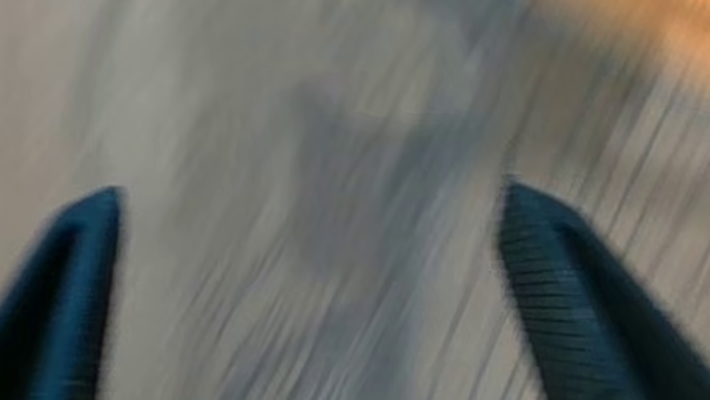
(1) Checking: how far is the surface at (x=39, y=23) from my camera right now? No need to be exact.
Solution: In camera coordinates, the surface at (x=39, y=23) has a depth of 273mm.
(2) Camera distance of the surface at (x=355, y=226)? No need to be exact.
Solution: In camera coordinates, the surface at (x=355, y=226) has a depth of 279mm.
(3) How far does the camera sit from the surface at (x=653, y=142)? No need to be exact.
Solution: Along the camera's viewing axis, the surface at (x=653, y=142) is 244mm out.
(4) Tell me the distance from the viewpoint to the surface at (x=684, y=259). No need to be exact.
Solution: Seen from the camera, the surface at (x=684, y=259) lies at a depth of 257mm.
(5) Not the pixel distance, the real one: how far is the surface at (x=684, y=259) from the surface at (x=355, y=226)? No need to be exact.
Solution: The segment joining the surface at (x=684, y=259) and the surface at (x=355, y=226) has a length of 97mm.
